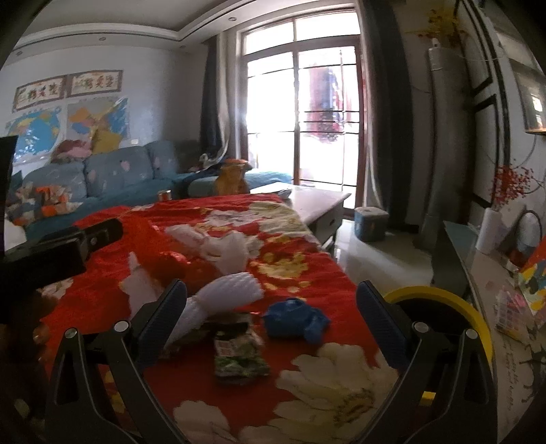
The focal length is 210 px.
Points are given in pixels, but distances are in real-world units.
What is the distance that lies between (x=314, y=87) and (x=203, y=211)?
2273 mm

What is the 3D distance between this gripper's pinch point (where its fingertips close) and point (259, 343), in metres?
0.097

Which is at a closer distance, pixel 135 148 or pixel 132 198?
pixel 132 198

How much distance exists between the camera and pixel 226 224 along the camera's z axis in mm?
520

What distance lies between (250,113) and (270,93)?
426 millimetres

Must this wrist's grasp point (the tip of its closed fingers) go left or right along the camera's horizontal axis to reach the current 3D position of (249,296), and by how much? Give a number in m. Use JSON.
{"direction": "left", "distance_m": 0.024}

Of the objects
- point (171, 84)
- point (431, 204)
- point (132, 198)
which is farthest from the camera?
point (171, 84)

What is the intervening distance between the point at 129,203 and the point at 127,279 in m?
1.819

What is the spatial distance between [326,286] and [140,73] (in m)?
3.502

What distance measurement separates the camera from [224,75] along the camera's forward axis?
2336 millimetres

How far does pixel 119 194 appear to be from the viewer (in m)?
1.683

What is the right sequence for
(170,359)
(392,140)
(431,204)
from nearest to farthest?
(170,359) < (431,204) < (392,140)

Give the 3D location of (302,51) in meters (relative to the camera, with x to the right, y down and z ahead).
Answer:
(0.385, -2.119, 1.895)

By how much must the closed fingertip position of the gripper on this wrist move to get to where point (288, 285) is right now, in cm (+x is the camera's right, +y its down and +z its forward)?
(2.4, 5.4, 17.0)

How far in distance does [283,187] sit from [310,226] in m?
0.670

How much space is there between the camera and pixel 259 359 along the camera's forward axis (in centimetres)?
16.5

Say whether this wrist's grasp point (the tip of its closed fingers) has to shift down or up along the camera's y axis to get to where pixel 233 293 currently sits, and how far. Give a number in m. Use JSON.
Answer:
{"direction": "down", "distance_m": 0.035}

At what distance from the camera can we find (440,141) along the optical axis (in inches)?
44.73

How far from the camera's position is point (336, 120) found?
2.106 meters

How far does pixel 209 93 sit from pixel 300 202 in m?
2.243

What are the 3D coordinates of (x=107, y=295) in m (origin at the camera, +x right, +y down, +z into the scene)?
(-0.262, 0.113, 0.244)

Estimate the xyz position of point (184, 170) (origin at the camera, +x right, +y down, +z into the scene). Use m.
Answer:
(-1.238, -0.766, 2.751)

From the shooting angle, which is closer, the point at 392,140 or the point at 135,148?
the point at 392,140

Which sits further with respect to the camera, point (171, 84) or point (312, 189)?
point (171, 84)

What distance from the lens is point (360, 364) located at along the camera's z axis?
159 millimetres

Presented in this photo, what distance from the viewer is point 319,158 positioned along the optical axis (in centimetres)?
237.1

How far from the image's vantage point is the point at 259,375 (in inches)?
5.98
